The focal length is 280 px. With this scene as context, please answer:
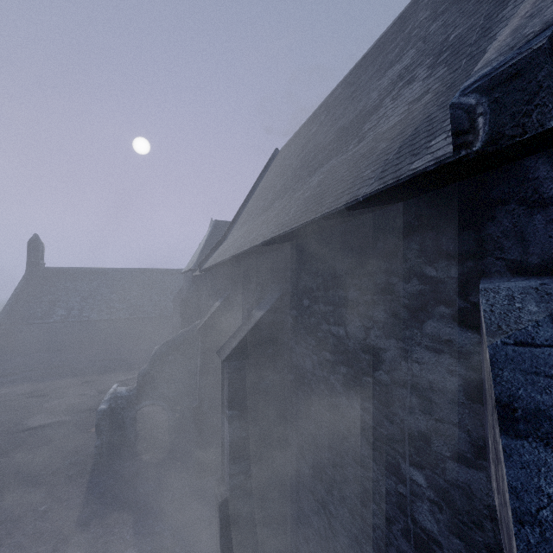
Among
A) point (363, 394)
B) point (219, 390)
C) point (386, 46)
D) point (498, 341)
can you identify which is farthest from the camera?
point (219, 390)

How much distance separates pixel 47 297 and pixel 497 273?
40.2 m

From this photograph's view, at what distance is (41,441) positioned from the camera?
36.7 feet

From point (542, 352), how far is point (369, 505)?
295 centimetres

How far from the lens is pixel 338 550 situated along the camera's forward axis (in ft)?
12.3

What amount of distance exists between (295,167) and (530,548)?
28.0ft

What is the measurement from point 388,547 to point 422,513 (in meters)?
0.79

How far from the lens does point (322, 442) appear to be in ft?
13.4

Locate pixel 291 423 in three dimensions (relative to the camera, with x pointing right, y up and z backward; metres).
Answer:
(0.28, -2.69, -5.05)

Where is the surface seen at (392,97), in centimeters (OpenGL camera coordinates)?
(186, 286, -441)

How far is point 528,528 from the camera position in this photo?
3.13 feet

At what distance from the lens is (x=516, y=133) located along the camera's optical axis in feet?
4.68

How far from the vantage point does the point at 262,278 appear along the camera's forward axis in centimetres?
646

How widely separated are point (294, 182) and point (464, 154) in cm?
589

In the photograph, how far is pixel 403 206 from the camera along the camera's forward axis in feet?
9.01

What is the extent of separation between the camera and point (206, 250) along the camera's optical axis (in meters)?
22.7

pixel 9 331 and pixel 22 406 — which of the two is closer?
pixel 22 406

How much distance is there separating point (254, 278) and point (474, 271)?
5278mm

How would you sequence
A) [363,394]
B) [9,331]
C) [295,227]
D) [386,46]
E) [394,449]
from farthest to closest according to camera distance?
[9,331] > [386,46] > [295,227] > [363,394] > [394,449]

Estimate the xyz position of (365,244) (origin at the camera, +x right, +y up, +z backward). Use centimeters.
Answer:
(105, 37, -325)

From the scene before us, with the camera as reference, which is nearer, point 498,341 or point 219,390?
point 498,341

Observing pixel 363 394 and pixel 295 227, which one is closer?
pixel 363 394

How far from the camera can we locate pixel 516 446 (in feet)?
3.67
